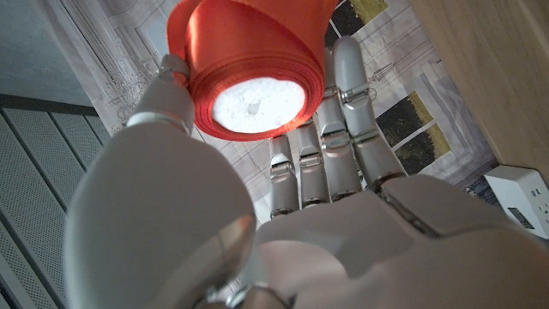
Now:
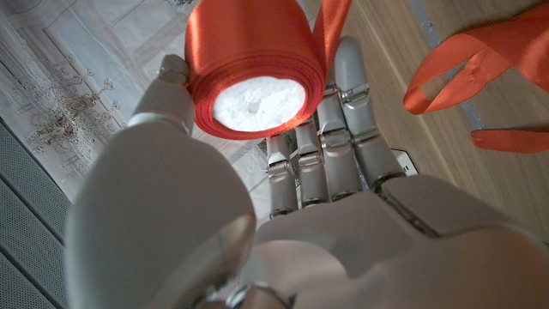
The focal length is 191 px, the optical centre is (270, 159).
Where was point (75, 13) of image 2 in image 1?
[164, 12]
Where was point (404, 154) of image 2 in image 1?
[532, 173]
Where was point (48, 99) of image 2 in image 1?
[132, 93]
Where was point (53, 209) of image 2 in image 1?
hidden
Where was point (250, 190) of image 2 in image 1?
hidden
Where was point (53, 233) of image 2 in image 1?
hidden
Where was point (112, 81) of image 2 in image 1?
hidden
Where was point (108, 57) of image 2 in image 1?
hidden
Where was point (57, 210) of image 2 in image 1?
hidden
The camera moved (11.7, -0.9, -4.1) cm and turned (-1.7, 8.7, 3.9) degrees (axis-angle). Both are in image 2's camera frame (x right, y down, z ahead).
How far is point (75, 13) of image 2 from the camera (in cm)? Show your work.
Match in image 1: (164, 12)
Lens distortion: small, but non-square pixels can throw off triangulation
Depth ~ 49.5 cm
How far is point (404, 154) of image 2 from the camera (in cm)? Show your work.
Match in image 1: (532, 173)
Lens distortion: small
Without the rotation = (532, 173) rotated by (1.7, -8.7, -3.9) degrees = (462, 151)
Disparity in x = 462 - 404 = 58 px
Pixels from centre = 462 - 270 = 192 px
Depth = (focal length * move right - pixels from centre * move ahead) / disparity = (191 * 11.7 - 192 * (-4.1)) / 58 = (2234.7 - (-787.2)) / 58 = 3021.9 / 58 = 52.1 cm
